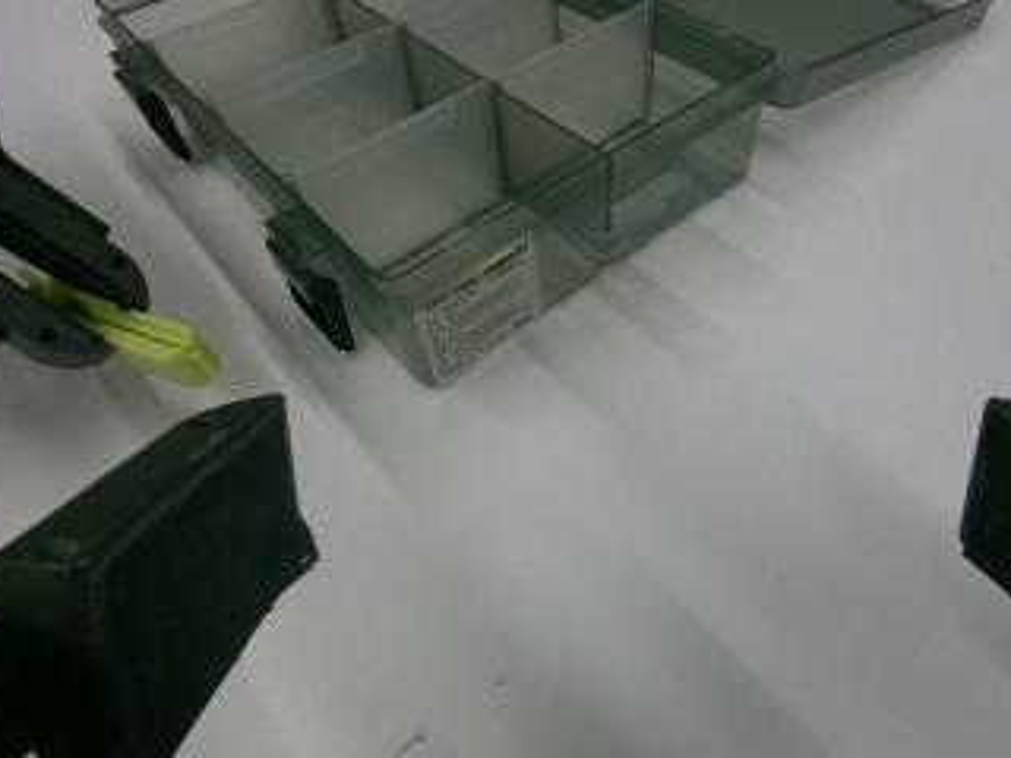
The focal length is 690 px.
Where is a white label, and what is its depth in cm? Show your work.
Pixel: (472, 317)
Edges: (425, 350), (535, 275)
Apparent span = sqrt((535 - 425)^2 + (350 - 275)^2) = 133 px
Real span ≈ 3.4 cm
Depth = focal length * real span / apparent span = 690 * 3.4 / 133 = 17.6 cm
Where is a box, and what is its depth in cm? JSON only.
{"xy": [466, 143], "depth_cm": 19.4}
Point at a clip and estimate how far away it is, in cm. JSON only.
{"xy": [159, 345], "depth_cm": 15.3}
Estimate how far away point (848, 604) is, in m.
0.14
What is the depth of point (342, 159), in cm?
17.1
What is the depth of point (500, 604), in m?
0.14
